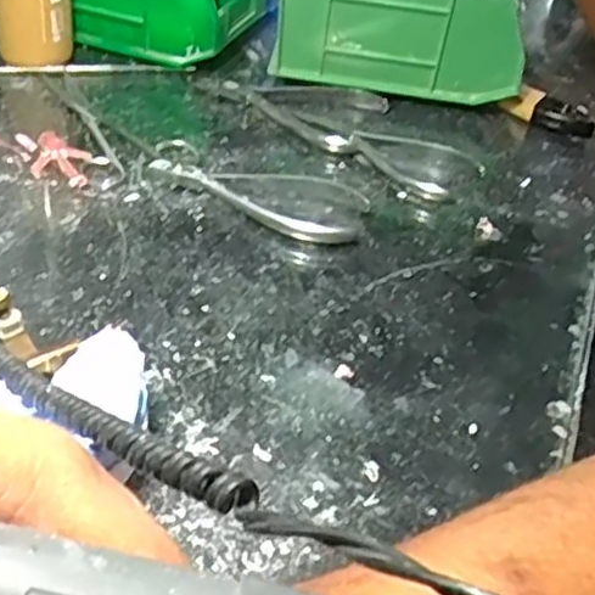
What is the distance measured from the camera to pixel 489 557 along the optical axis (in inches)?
8.36

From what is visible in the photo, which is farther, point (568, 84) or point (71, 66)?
point (568, 84)

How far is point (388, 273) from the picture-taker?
0.415 metres

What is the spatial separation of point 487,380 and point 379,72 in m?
0.272

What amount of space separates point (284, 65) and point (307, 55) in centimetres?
1.9

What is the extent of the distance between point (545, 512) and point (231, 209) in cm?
25.7

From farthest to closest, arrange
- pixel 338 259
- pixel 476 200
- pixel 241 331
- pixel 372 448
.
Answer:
pixel 476 200, pixel 338 259, pixel 241 331, pixel 372 448

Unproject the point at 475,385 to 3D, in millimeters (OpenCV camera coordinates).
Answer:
(77, 38, 360)

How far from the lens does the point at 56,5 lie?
1.715 ft

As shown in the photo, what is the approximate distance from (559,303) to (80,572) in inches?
13.06

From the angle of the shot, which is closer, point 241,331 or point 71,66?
point 241,331

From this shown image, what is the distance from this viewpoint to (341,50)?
54.6 centimetres

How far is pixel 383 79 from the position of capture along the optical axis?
22.14 inches

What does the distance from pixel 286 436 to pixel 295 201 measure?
17.3cm

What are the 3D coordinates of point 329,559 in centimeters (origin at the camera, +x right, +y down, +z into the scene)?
(1.1, 8.9, 28.3)

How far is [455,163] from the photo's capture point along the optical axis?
51.0 cm

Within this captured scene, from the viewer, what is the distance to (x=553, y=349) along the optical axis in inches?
15.20

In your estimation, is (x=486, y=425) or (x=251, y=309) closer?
(x=486, y=425)

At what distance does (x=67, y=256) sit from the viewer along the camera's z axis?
0.396 m

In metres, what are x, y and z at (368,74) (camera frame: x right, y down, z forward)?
(0.048, -0.153, 0.557)

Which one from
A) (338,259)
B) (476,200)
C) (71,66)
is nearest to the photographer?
(338,259)

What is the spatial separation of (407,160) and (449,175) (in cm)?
3.0

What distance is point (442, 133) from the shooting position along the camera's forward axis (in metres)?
0.557
